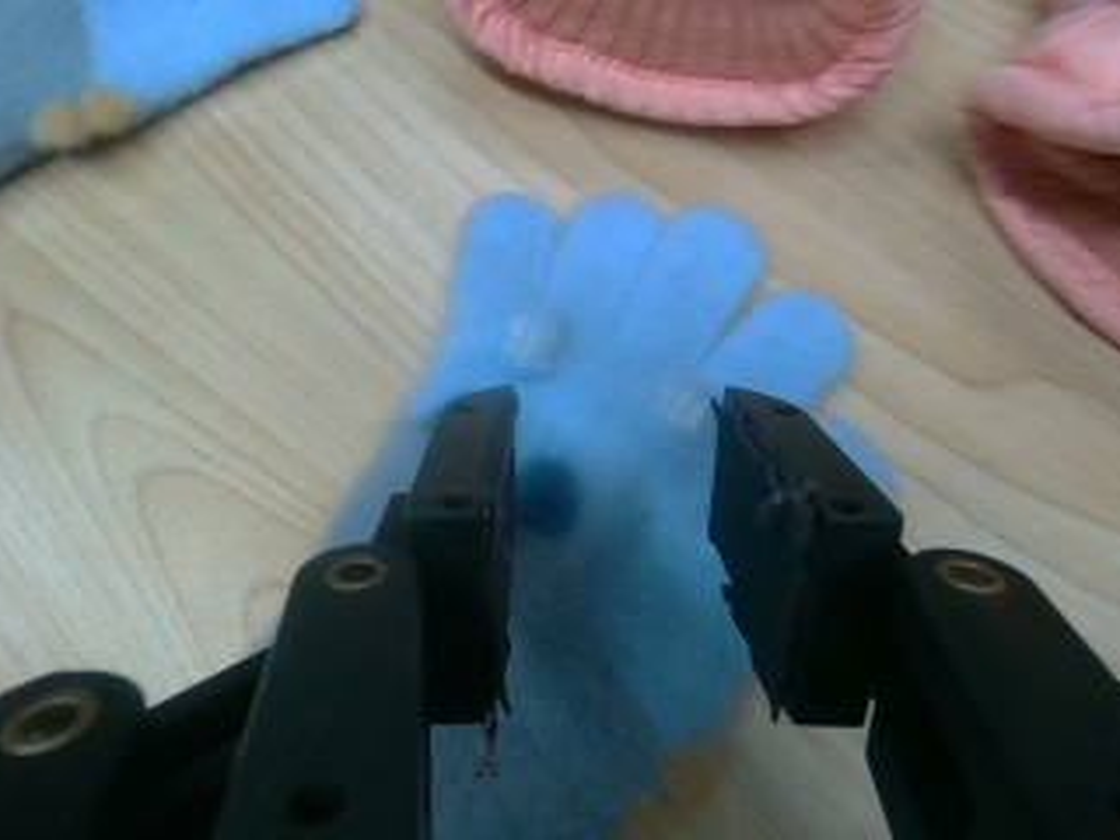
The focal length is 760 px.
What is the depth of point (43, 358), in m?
0.14
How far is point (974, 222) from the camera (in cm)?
15.9
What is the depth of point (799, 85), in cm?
15.1
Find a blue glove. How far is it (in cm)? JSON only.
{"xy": [596, 302], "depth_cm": 14.5}
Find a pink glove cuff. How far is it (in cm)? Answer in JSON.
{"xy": [726, 61], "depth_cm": 15.3}
